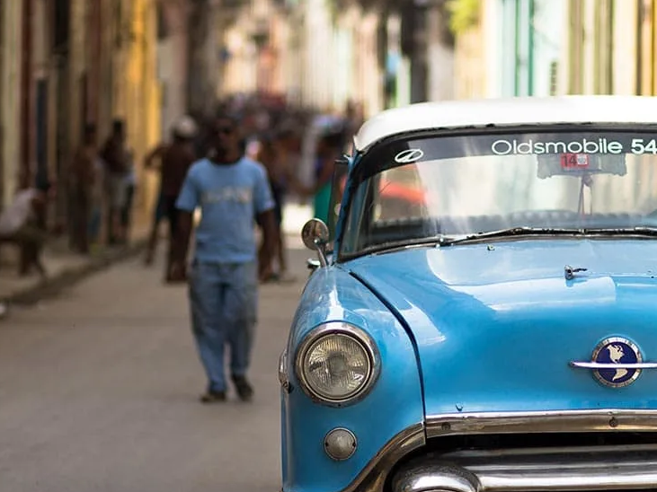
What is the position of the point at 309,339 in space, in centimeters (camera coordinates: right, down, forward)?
(-5, 26, 585)

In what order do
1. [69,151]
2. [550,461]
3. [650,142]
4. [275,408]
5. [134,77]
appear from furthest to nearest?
[134,77]
[69,151]
[275,408]
[650,142]
[550,461]

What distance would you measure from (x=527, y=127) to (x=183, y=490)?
2898 mm

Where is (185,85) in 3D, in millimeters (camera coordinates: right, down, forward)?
(-4379, -4920, 64121)

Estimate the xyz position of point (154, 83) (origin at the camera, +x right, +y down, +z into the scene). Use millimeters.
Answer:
(-3865, -3598, 46406)

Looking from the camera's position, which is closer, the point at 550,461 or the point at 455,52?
the point at 550,461

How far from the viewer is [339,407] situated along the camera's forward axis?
5.78 metres

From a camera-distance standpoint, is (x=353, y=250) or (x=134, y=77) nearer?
(x=353, y=250)

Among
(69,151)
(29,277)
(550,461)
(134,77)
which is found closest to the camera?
(550,461)

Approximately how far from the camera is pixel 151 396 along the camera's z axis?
12.6 metres

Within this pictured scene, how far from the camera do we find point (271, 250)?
42.2ft

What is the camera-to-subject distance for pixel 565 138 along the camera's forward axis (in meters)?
7.06

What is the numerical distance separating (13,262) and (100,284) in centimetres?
158

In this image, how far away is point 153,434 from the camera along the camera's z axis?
10.9 metres

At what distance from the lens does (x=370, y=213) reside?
716 centimetres

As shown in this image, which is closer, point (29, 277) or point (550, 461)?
point (550, 461)

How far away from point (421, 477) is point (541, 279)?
81cm

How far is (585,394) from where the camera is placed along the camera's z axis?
569 centimetres

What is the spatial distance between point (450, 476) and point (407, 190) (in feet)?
5.62

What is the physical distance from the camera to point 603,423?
5.65m

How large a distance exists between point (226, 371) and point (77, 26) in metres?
19.5

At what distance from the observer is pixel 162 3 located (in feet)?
167

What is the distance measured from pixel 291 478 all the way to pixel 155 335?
10.8m
